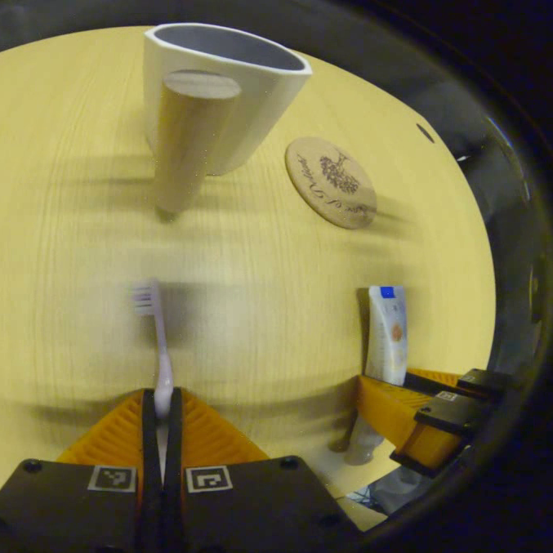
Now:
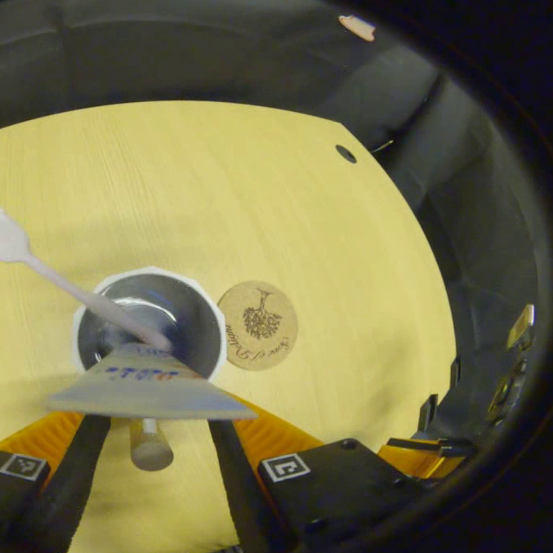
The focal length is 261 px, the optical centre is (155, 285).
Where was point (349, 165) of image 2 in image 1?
[428, 141]
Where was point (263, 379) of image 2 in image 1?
[335, 228]
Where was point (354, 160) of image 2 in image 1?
[432, 140]
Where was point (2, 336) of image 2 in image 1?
[69, 111]
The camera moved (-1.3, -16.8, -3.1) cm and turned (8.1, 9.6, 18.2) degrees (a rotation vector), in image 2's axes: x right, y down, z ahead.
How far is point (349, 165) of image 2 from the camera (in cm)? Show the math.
Same point in image 1: (428, 141)
Lens distortion: too large to triangulate
Depth by eye ≈ 33.8 cm
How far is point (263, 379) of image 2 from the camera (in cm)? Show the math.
Same point in image 1: (335, 228)
Lens distortion: too large to triangulate
Depth by eye ≈ 22.7 cm
